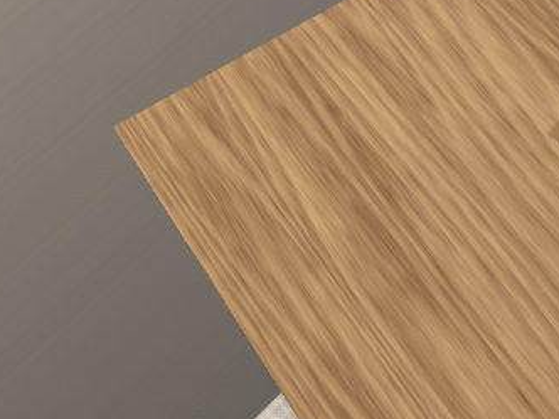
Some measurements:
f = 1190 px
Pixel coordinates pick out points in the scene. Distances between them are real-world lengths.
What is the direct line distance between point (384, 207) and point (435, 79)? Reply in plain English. I get 6.9 centimeters.
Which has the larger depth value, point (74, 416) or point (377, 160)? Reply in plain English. Point (74, 416) is further away.
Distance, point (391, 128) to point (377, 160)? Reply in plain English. Roughly 1.7 centimeters in a straight line.
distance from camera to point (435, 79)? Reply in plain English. I'd say 52.1 centimeters.
